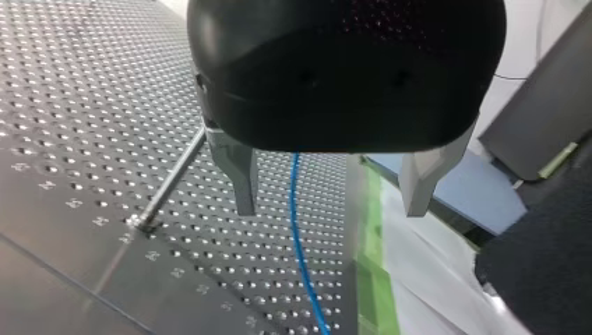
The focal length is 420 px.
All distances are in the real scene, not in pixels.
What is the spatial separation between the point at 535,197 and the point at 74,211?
126.8 cm

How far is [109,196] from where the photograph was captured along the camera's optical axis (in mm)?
302

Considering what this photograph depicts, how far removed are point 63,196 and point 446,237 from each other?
0.728 metres

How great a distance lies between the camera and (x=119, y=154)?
0.350 m

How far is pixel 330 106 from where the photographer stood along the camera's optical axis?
0.084 metres

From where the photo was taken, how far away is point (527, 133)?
1328 millimetres

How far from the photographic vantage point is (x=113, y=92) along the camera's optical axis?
1.406 ft

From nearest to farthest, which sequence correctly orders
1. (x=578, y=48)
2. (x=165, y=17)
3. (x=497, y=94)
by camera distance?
(x=165, y=17) → (x=578, y=48) → (x=497, y=94)

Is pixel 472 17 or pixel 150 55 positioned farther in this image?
pixel 150 55

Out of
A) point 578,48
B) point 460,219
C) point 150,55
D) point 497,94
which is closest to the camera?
point 150,55

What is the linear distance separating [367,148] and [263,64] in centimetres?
3.0

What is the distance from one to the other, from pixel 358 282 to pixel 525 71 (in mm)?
1297

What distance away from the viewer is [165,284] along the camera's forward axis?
269 millimetres

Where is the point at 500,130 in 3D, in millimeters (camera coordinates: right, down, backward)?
(675, -170, -1439)

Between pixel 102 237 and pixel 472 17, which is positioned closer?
pixel 472 17

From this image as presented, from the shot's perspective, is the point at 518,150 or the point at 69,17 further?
the point at 518,150

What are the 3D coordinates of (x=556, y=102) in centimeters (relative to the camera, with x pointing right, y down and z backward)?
(76.1, -23.3, -126.7)

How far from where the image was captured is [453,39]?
0.076 metres

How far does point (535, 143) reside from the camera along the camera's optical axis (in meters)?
1.288

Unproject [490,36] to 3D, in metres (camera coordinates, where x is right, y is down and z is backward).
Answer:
(0.035, -0.027, -0.079)

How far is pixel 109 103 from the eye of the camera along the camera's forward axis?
0.406 m

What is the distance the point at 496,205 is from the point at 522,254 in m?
0.325

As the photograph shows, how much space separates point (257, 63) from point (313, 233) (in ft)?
1.287
